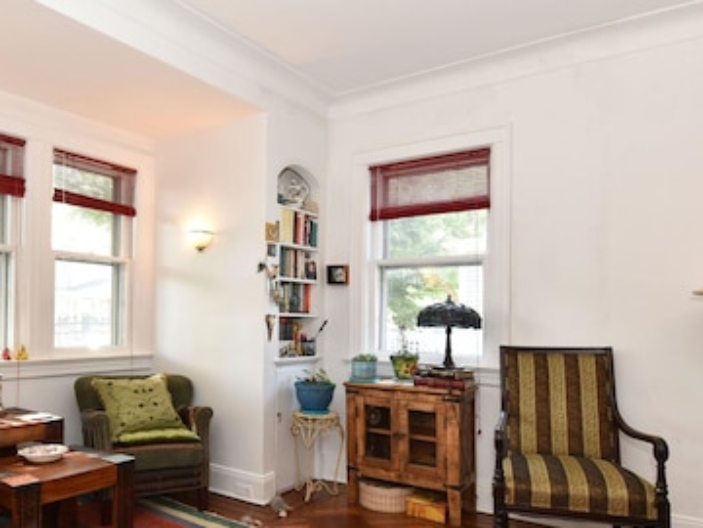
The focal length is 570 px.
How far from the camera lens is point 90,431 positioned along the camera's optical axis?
312cm

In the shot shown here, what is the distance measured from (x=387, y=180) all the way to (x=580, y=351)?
173 centimetres

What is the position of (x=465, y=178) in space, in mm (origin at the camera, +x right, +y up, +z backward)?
(720, 537, -3984)

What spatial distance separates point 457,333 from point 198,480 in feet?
6.31

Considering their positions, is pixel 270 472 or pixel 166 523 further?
pixel 270 472

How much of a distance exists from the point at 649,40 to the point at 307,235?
2258mm

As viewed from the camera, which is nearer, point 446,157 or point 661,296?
point 661,296

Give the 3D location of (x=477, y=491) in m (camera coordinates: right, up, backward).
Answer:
(0.77, -1.44, -3.60)

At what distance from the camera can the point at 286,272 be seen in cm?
396

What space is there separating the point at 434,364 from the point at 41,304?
2635 mm

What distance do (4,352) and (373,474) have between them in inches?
96.3

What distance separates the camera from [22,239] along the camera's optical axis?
3.44 meters

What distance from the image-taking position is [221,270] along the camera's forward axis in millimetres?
3890

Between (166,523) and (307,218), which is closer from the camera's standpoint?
(166,523)

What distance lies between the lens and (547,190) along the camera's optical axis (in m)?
3.67

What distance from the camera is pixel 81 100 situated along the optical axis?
11.7ft

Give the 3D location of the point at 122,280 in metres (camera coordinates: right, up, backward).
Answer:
(-1.73, -0.13, -4.13)

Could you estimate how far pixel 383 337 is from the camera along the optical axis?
13.8ft

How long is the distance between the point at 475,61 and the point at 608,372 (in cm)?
202

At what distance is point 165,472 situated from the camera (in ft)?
10.3

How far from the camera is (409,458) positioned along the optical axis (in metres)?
3.51
